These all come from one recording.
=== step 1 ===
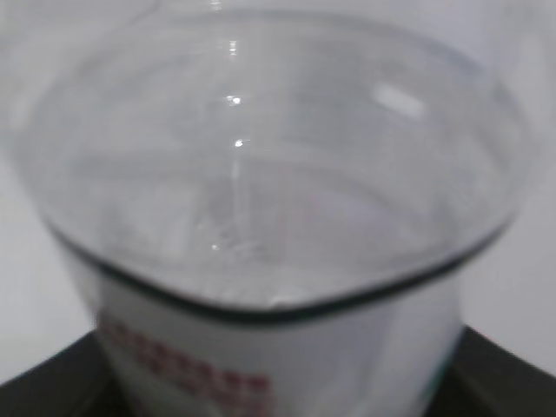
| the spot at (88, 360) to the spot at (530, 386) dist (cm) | 7 |
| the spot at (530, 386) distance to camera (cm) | 7 |
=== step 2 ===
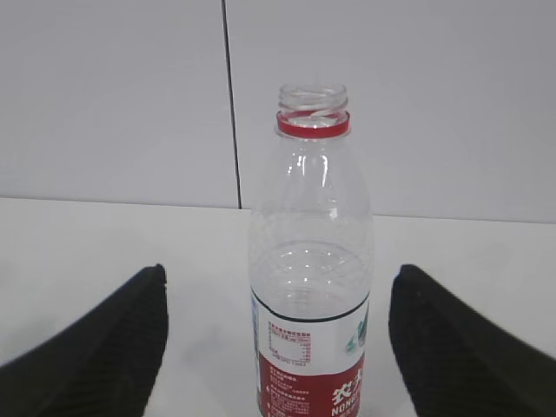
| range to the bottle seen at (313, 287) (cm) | 19 |
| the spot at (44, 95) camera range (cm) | 51 |
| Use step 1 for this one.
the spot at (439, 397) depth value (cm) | 7 |
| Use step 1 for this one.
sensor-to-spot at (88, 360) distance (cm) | 7 |
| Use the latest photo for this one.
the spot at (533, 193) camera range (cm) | 46 |
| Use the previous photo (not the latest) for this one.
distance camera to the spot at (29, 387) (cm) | 7 |
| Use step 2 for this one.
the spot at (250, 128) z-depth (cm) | 48 |
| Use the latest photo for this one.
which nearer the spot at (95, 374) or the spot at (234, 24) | spot at (95, 374) |
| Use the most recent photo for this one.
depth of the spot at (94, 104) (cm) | 50 |
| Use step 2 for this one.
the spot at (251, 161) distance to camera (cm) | 50 |
